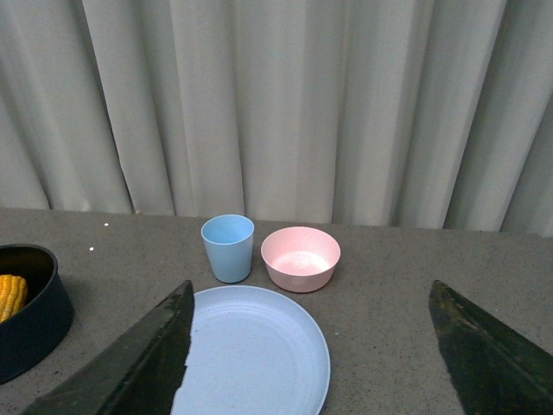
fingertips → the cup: 45 cm
